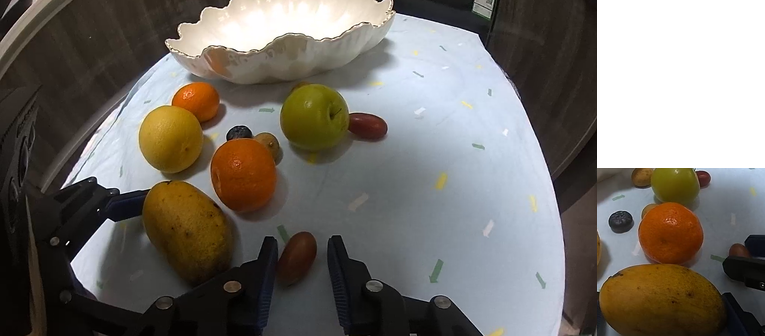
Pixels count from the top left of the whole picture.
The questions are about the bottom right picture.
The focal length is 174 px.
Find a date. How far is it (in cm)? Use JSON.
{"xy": [737, 250], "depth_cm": 12.5}
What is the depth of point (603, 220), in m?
0.161
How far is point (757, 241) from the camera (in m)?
0.122
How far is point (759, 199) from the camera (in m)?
0.177
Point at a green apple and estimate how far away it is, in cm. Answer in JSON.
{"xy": [675, 180], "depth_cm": 13.8}
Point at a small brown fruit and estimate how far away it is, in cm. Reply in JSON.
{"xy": [641, 175], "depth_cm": 17.7}
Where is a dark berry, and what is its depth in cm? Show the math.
Pixel: (620, 221)
Endpoints: (609, 225), (632, 218)
Size in pixels = √((632 - 609)² + (225 - 218)²) = 24 px
Physical size ≈ 2.2 cm
Depth = focal length × physical size / size in pixels = 174 × 2.2 / 24 = 16.0 cm
